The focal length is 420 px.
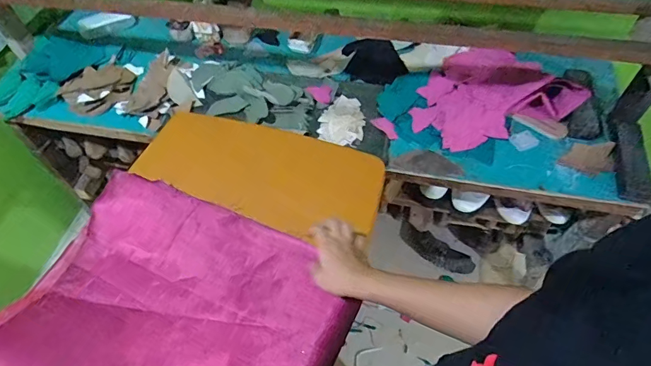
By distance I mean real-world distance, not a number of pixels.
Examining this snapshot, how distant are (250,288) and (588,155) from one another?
76.4 cm

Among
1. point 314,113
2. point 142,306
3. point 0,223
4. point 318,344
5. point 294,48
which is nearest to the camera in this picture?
point 318,344

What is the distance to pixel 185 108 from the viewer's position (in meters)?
1.032

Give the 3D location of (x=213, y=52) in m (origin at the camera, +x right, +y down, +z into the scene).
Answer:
(-0.312, -0.363, 1.165)

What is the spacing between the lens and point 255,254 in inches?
26.25

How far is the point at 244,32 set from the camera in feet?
3.789

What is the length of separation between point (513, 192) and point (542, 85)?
24.0cm

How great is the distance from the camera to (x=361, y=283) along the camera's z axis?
1.772ft

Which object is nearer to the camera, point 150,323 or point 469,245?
point 150,323

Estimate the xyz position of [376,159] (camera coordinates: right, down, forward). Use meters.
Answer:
(0.100, -0.045, 0.840)

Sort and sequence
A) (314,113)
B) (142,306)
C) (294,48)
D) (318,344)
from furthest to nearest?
(294,48)
(314,113)
(142,306)
(318,344)

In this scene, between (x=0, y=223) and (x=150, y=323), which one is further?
(x=0, y=223)

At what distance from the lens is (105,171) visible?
1376mm

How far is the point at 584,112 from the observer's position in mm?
928

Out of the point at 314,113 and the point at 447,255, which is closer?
the point at 314,113

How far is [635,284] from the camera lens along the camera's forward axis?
232 mm

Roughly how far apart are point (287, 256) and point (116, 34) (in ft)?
3.211

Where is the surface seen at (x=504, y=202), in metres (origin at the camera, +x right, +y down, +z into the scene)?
(0.432, 0.047, 1.047)

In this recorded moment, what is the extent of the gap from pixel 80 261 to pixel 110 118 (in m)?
0.451

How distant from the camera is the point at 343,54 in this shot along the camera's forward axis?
3.695 feet

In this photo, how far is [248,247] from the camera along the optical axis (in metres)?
0.676

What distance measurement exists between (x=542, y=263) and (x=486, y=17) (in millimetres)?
673

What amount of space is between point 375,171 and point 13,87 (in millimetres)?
958
